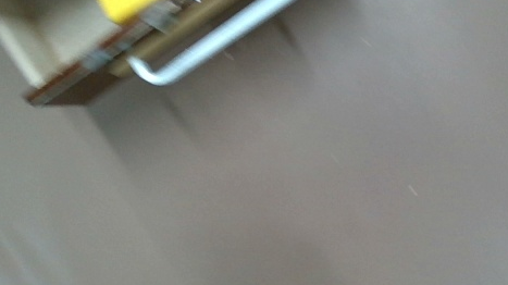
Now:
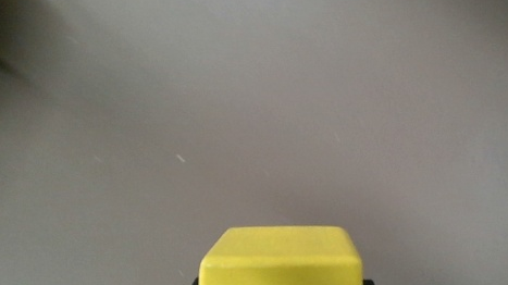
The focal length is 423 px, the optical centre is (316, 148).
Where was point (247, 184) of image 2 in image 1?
[461, 231]
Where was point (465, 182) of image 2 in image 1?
out of view
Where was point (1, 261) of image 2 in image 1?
[195, 207]
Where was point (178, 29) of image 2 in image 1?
[464, 67]
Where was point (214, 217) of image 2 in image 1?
[417, 248]
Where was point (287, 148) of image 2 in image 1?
out of view
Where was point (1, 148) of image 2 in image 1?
[247, 105]
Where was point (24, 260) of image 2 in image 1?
[217, 215]
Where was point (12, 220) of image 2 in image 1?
[224, 174]
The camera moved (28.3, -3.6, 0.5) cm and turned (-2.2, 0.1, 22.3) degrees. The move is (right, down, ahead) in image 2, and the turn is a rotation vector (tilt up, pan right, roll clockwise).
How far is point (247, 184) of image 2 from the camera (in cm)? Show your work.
In image 1: (461, 231)
Lens distortion: small
With the camera's turn undone = (461, 231) rotated by (2.2, -0.1, -22.3) degrees = (477, 154)
Shift in x = 477 − 247 = 230 px
Pixels from centre = 477 − 316 = 161 px
Depth = (focal length × move right − pixels from centre × move ahead) / shift = (423 × 28.3 − 161 × 0.5) / 230 = (11970.9 − 80.5) / 230 = 11890.4 / 230 = 51.7 cm
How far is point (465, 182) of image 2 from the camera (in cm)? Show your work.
In image 1: out of view, so can't triangulate
Depth ≈ 50.9 cm
